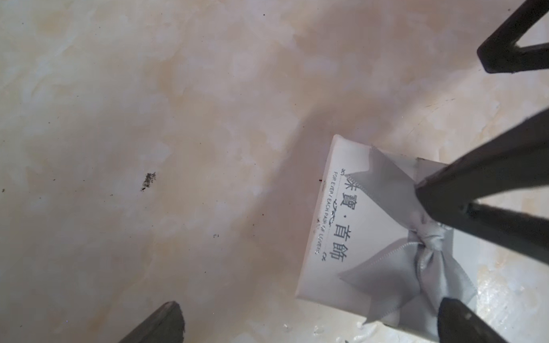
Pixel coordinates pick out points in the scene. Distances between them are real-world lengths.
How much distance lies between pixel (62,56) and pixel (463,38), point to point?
~11.7 in
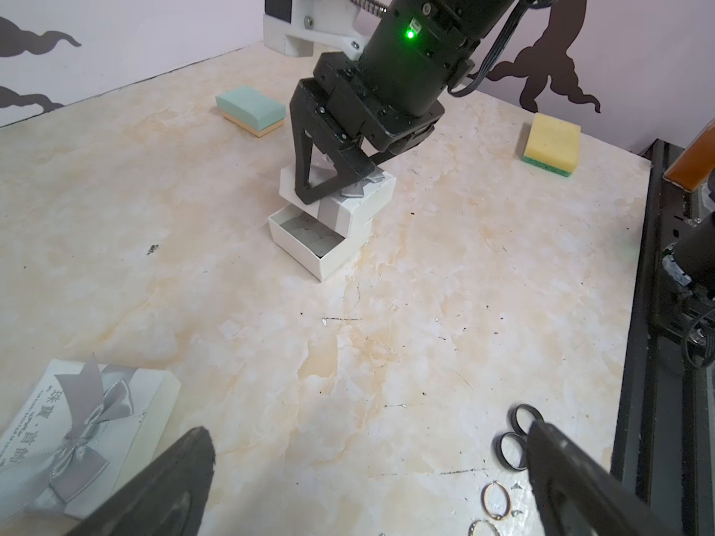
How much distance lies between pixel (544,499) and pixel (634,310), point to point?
~12.9 in
